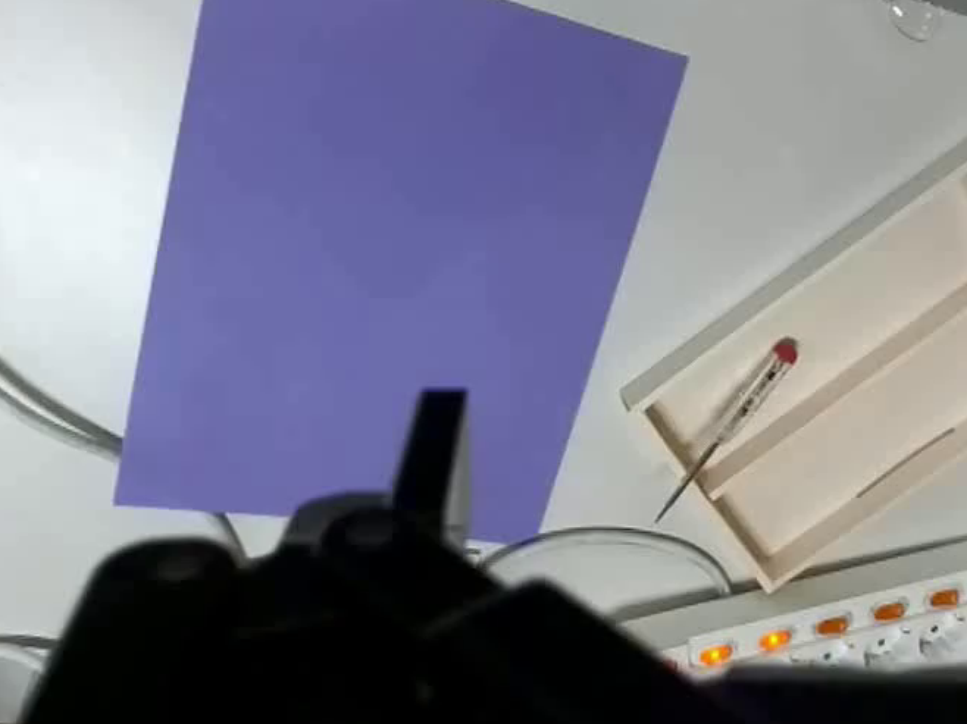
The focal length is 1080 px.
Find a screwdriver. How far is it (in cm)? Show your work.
Location: (782, 359)
Edge pixels: (656, 522), (794, 341)
Size in pixels = sqrt((794 - 656)^2 + (522 - 341)^2) = 228 px
Real size ≈ 15.1 cm
Depth = focal length * real size / size in pixels = 1080 * 15.1 / 228 = 71.5 cm
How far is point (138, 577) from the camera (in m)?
0.10
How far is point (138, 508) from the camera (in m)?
0.64
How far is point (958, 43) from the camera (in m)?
0.64
